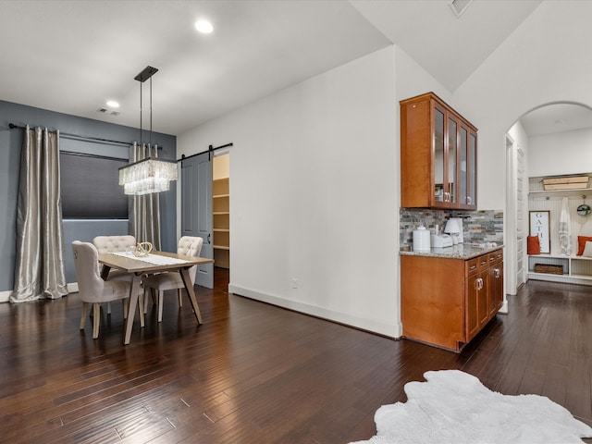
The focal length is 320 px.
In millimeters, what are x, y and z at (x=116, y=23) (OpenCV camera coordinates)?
(-1610, -1776, 2848)

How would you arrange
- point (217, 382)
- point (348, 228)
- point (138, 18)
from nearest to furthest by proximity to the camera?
point (217, 382), point (138, 18), point (348, 228)

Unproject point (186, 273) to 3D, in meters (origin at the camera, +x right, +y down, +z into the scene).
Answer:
(-1.25, 0.58, 3.62)

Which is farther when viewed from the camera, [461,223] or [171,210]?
[171,210]

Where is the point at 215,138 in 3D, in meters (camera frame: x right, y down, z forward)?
(-1.37, -1.43, 5.45)

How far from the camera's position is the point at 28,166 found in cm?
481

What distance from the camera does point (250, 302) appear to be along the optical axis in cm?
454

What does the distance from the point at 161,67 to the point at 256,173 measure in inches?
69.8

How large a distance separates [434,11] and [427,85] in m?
0.91

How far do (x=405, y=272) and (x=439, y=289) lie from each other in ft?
1.15

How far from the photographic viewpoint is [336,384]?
228cm

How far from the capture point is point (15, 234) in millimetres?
4828

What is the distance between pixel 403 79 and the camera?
10.8 ft

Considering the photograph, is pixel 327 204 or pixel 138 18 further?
pixel 327 204

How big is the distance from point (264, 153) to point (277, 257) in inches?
59.2

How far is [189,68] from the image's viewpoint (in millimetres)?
3711

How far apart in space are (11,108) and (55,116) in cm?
53

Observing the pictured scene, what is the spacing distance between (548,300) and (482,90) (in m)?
3.15

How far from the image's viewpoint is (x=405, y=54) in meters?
3.29

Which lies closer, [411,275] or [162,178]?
[411,275]

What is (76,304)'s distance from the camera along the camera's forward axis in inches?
178

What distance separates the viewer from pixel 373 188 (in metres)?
3.31

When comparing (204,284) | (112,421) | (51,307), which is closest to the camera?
(112,421)
